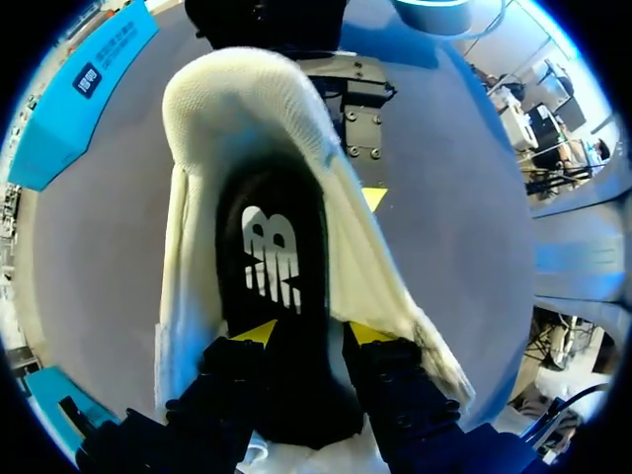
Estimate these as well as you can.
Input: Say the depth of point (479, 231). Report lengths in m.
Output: 0.162m
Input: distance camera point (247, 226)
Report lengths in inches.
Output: 4.5in
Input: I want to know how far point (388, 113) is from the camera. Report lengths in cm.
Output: 16.5cm
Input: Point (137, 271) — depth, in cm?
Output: 13.8cm
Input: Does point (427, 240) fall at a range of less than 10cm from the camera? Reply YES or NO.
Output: NO
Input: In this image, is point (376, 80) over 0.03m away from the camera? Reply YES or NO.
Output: YES
